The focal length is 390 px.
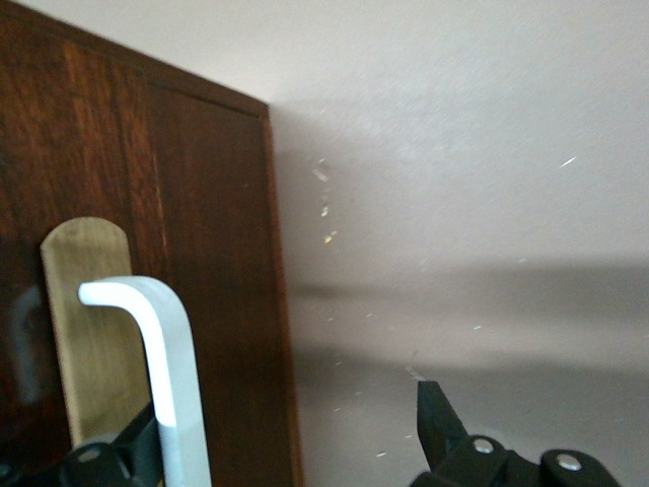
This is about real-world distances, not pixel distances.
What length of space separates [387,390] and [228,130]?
0.19 m

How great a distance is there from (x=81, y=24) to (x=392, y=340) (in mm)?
351

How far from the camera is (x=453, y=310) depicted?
0.770 feet

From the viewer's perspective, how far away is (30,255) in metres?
0.12

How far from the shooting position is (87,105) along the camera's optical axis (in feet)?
0.46

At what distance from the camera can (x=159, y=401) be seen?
0.12 metres

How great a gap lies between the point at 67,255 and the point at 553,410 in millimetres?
249

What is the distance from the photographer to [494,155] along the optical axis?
21.4cm

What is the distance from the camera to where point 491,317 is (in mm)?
227

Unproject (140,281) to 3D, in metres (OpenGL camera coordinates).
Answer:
(-0.059, -0.011, -0.124)

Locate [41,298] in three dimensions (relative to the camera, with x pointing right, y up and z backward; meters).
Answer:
(-0.091, -0.016, -0.123)

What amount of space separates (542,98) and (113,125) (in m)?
0.20

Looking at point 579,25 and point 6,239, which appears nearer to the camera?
point 6,239

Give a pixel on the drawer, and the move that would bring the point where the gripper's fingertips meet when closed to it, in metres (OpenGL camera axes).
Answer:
[152, 253], offset (-0.064, 0.060, -0.002)

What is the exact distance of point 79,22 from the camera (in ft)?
1.05

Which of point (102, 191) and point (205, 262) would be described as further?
point (205, 262)

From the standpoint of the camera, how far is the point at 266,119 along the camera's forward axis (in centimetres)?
25.7

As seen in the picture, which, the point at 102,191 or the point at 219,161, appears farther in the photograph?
the point at 219,161
